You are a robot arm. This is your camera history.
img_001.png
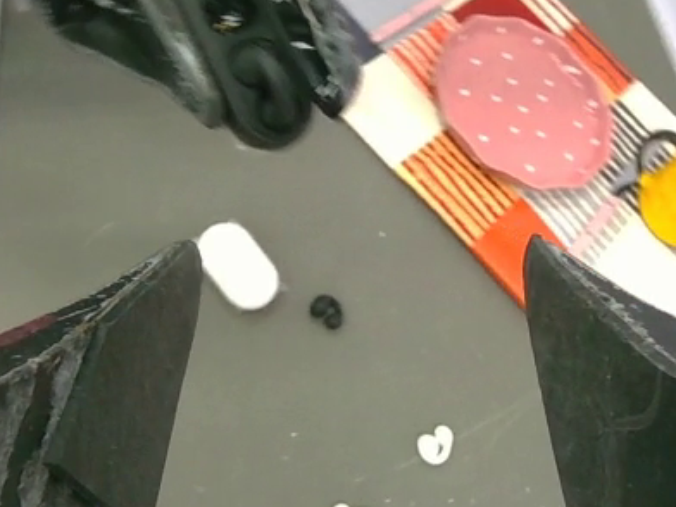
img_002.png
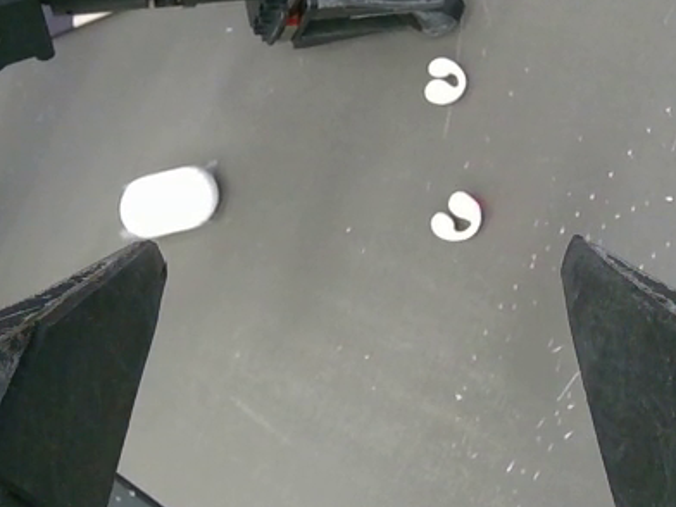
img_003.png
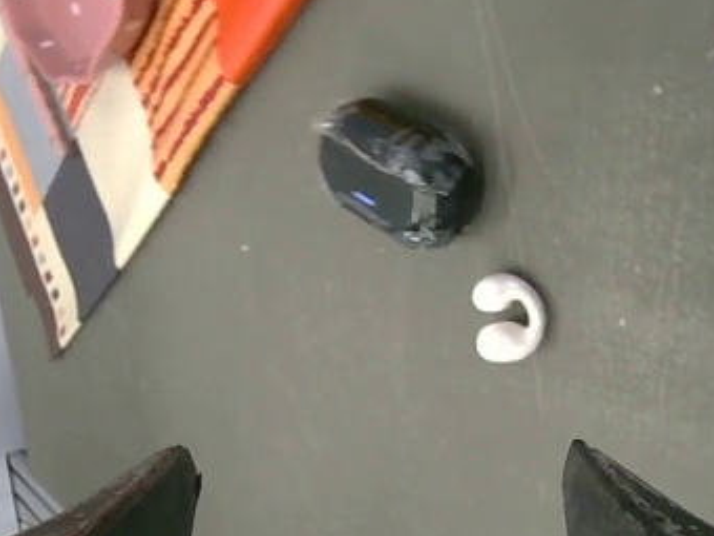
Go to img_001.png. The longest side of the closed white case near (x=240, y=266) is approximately 6.7 centimeters.
